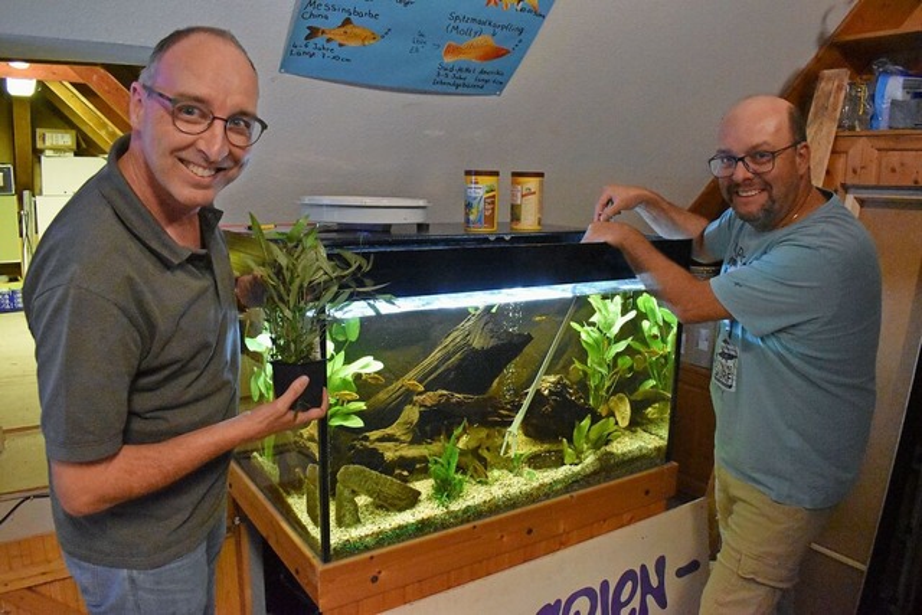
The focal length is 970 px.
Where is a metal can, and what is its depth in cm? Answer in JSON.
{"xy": [481, 200], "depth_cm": 228.1}
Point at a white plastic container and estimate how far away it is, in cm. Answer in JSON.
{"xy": [363, 209], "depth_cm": 217.0}
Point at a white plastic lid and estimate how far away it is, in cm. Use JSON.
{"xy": [363, 202], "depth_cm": 216.4}
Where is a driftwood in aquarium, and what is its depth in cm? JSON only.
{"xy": [476, 414], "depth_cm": 217.5}
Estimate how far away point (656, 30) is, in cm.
249.0
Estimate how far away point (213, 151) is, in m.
1.553
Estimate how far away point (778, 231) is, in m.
2.121
